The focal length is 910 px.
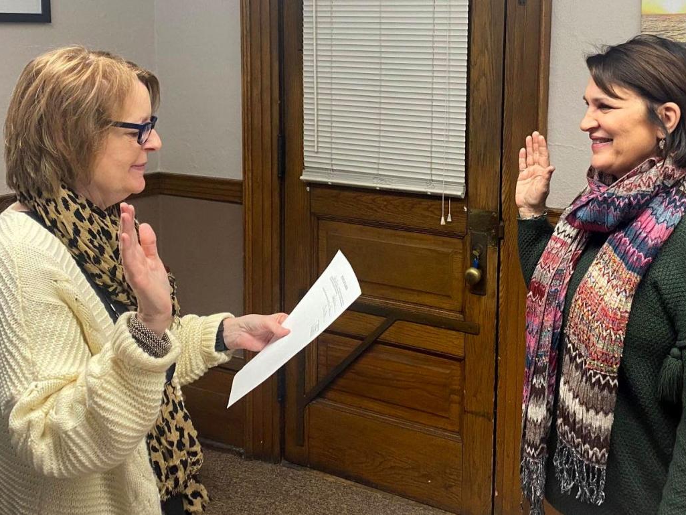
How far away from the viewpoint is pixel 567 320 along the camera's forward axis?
1753 mm

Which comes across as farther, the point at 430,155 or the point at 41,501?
the point at 430,155

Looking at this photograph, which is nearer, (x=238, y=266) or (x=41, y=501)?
(x=41, y=501)

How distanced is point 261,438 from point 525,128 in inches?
62.2

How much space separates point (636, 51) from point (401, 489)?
201 cm

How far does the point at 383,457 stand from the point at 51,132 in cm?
207

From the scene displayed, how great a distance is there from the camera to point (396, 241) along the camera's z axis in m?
3.10

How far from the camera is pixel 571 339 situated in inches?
68.0

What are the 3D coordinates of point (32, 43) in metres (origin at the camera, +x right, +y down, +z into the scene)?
(-1.05, -0.72, 3.09)

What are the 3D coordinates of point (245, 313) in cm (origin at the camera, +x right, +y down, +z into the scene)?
(-36, 21, 340)

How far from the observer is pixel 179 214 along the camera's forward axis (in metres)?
3.59

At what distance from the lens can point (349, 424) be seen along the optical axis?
3.32 metres

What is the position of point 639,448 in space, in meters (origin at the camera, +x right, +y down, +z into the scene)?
(0.54, 0.35, 1.65)

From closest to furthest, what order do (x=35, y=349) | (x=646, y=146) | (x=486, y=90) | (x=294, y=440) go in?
1. (x=35, y=349)
2. (x=646, y=146)
3. (x=486, y=90)
4. (x=294, y=440)

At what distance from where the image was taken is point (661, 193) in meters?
1.63

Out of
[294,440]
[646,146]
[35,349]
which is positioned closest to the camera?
[35,349]

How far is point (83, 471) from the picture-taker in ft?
4.51

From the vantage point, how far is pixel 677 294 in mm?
1539

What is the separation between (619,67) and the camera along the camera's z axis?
1.66 metres

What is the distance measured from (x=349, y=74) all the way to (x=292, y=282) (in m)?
0.80

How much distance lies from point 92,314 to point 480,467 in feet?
6.20

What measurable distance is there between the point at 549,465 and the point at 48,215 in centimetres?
109
